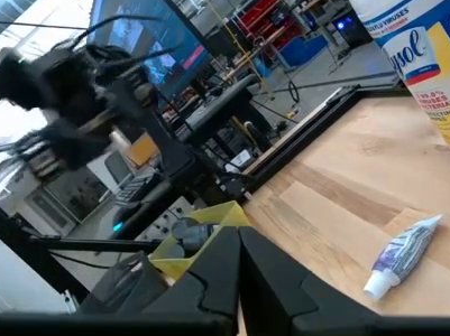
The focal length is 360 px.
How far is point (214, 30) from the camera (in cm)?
507.3
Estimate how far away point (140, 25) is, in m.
1.17
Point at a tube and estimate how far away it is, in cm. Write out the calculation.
Location: (398, 259)
Opposite edges: (389, 243), (415, 263)
Apparent size = sqrt((415 - 389)**2 + (263 - 243)**2) = 33 px
True size ~ 2.8 cm
Distance = focal length * true size / apparent size = 360 * 2.8 / 33 = 30.5 cm
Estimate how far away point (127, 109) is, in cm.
43.6
